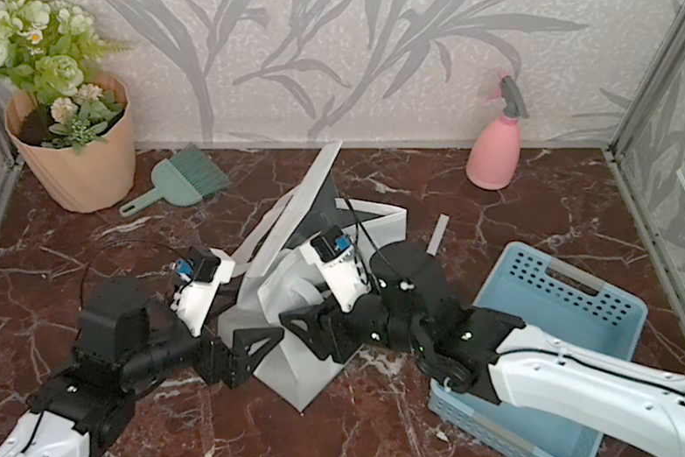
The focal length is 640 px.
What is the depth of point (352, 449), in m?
0.874
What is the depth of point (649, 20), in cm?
107.6
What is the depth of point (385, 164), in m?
1.207
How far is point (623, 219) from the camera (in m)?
1.149
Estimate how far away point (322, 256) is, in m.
0.720
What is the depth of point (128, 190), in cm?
115.6
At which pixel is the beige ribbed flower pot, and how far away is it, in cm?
(99, 178), 103.7 cm
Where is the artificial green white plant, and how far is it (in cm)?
(51, 71), 93.2 cm
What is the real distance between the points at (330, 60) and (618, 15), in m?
0.481
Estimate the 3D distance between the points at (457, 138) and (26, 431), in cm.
97.5
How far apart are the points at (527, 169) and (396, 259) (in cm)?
65.9
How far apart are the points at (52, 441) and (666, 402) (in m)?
0.495
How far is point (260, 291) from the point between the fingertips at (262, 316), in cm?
4.3
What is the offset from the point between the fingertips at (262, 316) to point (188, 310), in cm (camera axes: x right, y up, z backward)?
-7.9, 2.0, 7.7
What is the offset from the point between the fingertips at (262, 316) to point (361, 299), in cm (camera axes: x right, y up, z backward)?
11.4, 2.8, 5.1
